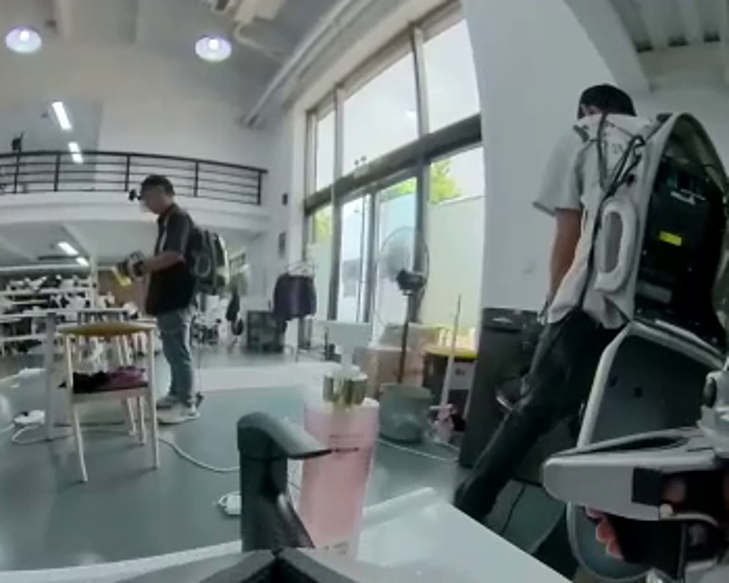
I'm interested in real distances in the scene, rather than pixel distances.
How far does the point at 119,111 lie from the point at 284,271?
159.80 inches

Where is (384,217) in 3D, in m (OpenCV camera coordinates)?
(0.247, -0.888, 3.990)

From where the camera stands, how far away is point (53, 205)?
138.89 inches

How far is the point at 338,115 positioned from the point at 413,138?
65.27 inches

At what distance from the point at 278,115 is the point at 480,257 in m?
4.637

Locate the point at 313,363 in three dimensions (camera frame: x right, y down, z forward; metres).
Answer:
(-0.680, 0.970, 4.221)

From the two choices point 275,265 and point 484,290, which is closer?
point 484,290

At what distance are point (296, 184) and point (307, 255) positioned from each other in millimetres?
1177

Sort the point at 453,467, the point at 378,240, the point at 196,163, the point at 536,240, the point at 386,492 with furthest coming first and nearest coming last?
the point at 196,163, the point at 378,240, the point at 536,240, the point at 453,467, the point at 386,492

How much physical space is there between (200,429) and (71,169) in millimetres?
5389

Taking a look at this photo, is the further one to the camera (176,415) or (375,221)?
(375,221)

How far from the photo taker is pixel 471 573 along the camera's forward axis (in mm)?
265

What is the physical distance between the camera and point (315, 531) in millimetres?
226

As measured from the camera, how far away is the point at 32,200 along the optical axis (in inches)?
130.43

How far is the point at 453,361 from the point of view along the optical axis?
2.270 meters

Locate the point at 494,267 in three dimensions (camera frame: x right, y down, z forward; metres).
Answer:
(0.990, -0.207, 2.509)

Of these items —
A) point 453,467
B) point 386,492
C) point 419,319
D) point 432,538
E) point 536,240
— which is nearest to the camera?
point 432,538

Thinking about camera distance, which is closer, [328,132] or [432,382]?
[432,382]

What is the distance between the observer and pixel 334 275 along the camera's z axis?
15.253 ft

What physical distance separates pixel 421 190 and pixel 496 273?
4.553 feet

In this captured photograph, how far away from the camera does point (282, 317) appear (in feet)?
15.265

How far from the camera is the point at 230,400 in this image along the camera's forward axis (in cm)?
219.2

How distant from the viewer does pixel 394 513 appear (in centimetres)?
36.0
